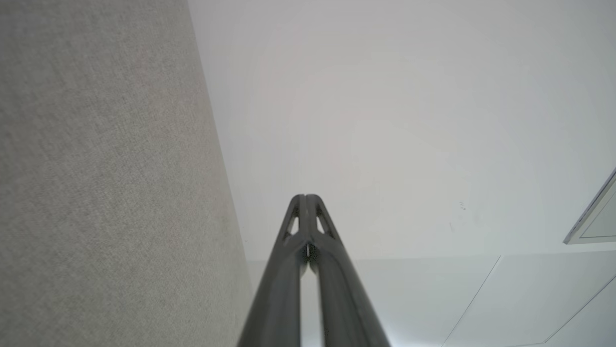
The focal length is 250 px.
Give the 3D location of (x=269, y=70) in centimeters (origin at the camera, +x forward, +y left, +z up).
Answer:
(51.9, 8.4, 22.2)

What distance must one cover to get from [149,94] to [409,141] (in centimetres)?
53.2

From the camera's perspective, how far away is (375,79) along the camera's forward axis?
51.7 centimetres

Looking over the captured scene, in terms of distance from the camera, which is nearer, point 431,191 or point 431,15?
point 431,15

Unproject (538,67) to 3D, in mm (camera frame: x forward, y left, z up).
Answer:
(452, -447, 204)

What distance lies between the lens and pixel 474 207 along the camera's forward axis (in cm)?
67.1

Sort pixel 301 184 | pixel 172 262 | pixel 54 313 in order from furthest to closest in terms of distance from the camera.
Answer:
pixel 301 184 → pixel 172 262 → pixel 54 313

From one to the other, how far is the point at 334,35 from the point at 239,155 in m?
0.365

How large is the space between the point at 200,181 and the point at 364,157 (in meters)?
0.413

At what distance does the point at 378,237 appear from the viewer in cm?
75.6

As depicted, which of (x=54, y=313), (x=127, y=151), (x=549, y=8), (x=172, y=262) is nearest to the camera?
(x=54, y=313)

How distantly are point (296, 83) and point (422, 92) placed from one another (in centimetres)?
27.1

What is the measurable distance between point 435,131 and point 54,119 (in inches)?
24.32

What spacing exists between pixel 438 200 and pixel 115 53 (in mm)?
719

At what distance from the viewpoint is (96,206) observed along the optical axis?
163mm

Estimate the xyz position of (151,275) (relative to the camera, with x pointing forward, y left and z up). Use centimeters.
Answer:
(21.9, 13.9, -9.1)

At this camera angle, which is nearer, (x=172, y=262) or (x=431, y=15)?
(x=172, y=262)

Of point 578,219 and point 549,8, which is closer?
point 549,8

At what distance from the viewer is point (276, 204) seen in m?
0.737

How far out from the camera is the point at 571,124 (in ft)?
1.693

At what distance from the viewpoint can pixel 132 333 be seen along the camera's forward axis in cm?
19.9

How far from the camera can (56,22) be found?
0.134 meters

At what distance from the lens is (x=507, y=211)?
66.8 cm
